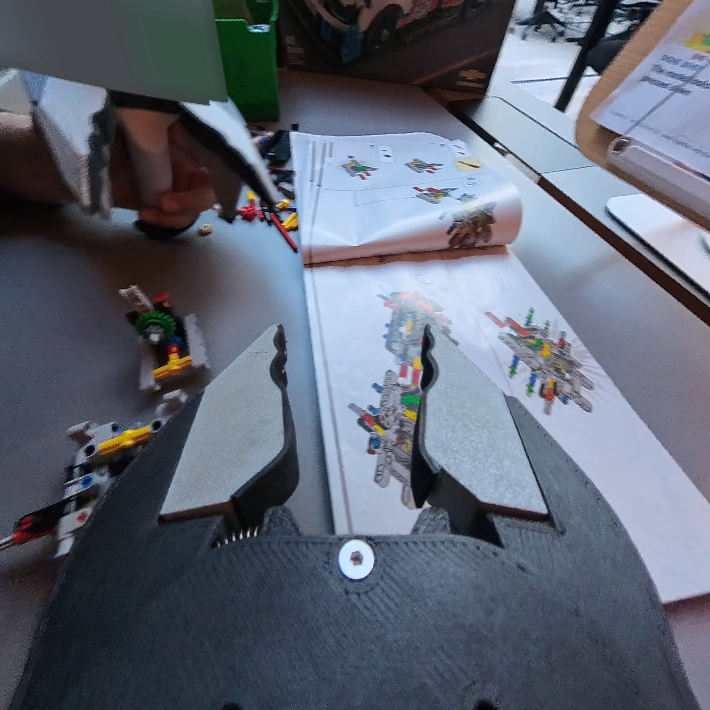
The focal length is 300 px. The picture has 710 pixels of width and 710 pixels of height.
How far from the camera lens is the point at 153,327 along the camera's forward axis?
189 mm

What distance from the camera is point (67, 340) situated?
0.217 meters

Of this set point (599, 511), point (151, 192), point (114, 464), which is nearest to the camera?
point (599, 511)

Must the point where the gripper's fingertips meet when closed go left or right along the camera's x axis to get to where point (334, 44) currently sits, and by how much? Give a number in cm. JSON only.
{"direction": "left", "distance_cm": 3.7}

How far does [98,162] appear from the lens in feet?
0.475

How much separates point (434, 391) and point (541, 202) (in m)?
0.348

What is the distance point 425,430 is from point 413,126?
51.0 cm

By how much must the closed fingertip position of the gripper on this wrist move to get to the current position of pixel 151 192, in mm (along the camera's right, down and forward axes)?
(-161, -114, 82)

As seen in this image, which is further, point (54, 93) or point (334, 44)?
point (334, 44)

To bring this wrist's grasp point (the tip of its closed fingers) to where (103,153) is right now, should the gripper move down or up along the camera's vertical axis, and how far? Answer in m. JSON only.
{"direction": "up", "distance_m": 0.092}

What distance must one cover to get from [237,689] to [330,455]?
136 mm

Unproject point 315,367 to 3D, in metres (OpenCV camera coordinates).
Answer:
(-0.027, 0.008, 0.205)

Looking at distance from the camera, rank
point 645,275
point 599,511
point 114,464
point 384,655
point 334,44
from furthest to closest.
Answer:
1. point 334,44
2. point 645,275
3. point 114,464
4. point 599,511
5. point 384,655

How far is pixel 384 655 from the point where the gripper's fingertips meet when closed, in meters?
0.125

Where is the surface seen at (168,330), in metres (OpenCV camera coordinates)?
(-0.123, -0.016, 0.197)

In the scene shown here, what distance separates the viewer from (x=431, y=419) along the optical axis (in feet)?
0.271

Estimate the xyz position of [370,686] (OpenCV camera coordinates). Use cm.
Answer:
(0.2, 4.2, 3.8)

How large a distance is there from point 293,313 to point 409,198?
172 mm

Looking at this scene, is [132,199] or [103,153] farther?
[132,199]

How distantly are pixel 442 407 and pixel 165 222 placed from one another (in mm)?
282

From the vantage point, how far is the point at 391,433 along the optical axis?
181 millimetres

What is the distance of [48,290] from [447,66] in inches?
25.69

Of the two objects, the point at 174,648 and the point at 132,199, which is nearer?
the point at 174,648

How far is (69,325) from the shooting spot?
0.736ft

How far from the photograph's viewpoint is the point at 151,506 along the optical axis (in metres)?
0.061

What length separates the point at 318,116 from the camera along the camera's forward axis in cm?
45.0

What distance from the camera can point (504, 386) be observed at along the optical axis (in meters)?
0.198
